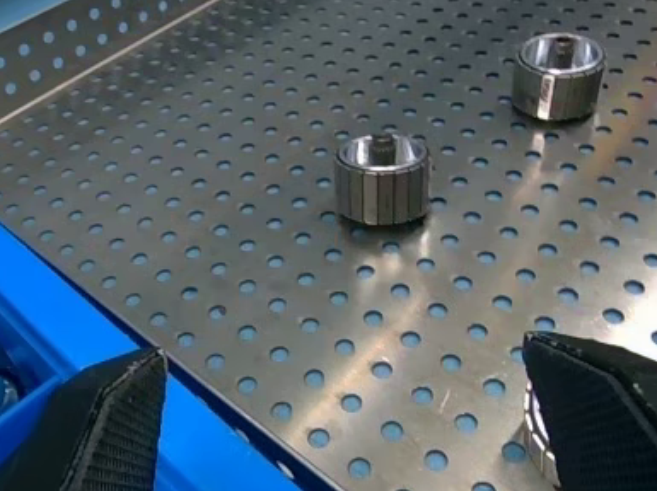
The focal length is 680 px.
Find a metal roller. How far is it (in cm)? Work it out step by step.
Position in the image: (384, 167)
Edges: (335, 179), (429, 179)
Span in the image = 429 − 335 = 94 px
Physical span ≈ 3.6 cm
Distance from the camera = focal length × physical span / span in the image = 680 × 3.6 / 94 = 26.0 cm
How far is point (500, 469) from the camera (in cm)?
18.9
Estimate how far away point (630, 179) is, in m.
0.270
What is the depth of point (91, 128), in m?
0.354
